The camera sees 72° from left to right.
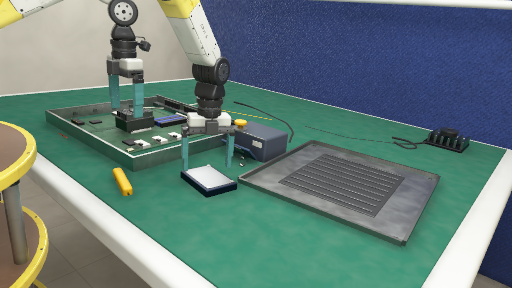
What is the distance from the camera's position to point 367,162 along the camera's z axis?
1.272 metres

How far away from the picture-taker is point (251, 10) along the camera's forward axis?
2.512 metres

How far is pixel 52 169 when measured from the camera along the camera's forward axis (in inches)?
40.53

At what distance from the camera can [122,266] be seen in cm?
171.4

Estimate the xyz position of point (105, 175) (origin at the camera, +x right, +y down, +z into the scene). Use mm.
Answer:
(-427, 89, 1008)

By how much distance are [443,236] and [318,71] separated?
156.7 centimetres

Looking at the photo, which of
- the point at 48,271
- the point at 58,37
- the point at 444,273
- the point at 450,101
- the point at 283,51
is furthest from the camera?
the point at 58,37

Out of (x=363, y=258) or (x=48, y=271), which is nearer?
(x=363, y=258)

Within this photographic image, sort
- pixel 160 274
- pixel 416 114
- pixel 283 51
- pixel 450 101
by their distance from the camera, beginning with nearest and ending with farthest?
pixel 160 274, pixel 450 101, pixel 416 114, pixel 283 51

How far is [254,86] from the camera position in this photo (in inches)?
103.87

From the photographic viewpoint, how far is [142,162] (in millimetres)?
1057

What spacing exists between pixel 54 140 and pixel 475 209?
1.353 meters

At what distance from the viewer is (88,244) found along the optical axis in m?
1.848

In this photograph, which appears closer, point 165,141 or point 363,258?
point 363,258

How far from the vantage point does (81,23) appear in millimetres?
2840

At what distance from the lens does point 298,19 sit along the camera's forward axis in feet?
7.484

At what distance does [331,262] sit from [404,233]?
237 mm

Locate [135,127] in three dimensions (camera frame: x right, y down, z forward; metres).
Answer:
(-0.455, -0.062, 1.342)

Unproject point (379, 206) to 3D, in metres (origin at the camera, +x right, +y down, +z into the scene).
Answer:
(0.333, 0.169, 0.958)

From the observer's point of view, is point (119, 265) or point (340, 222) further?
point (119, 265)

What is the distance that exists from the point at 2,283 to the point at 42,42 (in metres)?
2.513

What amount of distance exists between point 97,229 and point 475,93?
1.754 m

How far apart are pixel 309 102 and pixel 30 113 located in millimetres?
1429
